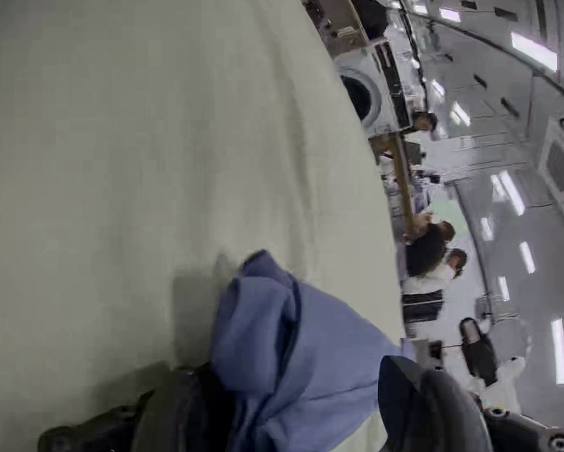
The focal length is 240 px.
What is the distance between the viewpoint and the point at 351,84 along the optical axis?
3.751 feet

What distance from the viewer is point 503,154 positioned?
4.609m

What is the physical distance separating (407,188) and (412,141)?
1.497 feet

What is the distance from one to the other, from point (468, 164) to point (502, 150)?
4.084ft

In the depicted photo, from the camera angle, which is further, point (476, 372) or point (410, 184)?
point (410, 184)

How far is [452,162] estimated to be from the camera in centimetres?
542.4

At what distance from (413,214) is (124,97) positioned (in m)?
2.039

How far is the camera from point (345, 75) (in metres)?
1.106

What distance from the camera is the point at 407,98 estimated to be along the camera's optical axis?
3.695 feet

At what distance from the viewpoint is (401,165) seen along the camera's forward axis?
147.1 cm

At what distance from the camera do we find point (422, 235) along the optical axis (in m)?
1.713

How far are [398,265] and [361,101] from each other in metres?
1.277

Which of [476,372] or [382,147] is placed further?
[382,147]

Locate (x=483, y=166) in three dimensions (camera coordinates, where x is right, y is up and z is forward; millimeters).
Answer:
(5832, 1991, 5155)

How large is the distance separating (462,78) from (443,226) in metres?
7.891

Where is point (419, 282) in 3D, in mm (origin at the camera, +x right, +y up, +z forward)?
(1297, -515, 1937)

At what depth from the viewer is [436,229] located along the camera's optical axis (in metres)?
1.620

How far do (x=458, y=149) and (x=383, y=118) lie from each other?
6.076m

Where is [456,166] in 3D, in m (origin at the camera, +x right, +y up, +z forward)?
(4.933, 1.885, 5.439)

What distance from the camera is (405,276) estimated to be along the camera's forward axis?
173.5 cm
